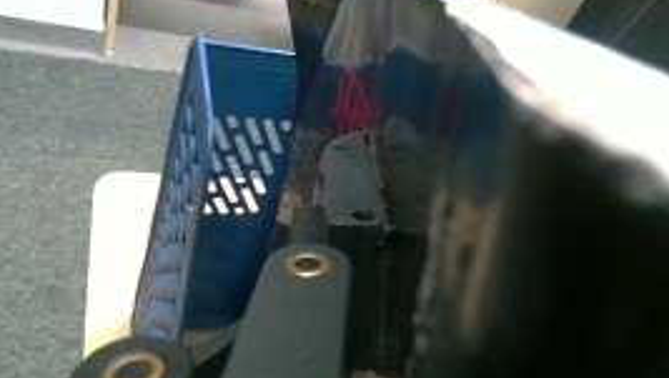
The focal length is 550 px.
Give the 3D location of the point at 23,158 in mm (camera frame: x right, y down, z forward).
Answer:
(-721, -71, 1244)

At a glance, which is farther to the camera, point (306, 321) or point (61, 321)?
point (61, 321)

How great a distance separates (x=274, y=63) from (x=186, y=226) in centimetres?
9.6

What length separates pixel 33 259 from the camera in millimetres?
1097

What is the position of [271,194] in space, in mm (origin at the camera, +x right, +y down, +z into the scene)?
(-42, 3, 365)

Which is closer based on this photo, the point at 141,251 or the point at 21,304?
the point at 141,251

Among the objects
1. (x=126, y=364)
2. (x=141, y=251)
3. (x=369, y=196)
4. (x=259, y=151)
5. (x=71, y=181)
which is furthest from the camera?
(x=71, y=181)

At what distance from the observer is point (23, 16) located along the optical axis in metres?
1.448

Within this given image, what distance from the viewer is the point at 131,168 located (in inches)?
52.33

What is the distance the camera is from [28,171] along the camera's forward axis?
1.224 m

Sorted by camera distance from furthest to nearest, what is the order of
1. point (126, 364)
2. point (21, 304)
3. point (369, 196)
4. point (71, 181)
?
point (71, 181) > point (21, 304) > point (369, 196) > point (126, 364)

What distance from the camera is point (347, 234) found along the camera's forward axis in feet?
0.280

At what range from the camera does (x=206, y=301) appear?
44.0 centimetres

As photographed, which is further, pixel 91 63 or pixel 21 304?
pixel 91 63

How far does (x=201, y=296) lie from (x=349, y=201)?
37.0 centimetres

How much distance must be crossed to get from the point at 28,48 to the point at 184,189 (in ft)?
4.940

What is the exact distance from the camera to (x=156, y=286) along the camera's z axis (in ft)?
1.078

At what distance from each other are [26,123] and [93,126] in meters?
0.154

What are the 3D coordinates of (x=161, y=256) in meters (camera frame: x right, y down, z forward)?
(-0.099, 0.038, 0.314)

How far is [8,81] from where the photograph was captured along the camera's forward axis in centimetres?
137.9

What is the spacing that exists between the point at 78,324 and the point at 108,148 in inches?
18.75

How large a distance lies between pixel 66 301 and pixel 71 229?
176mm

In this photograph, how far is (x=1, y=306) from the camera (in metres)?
1.014
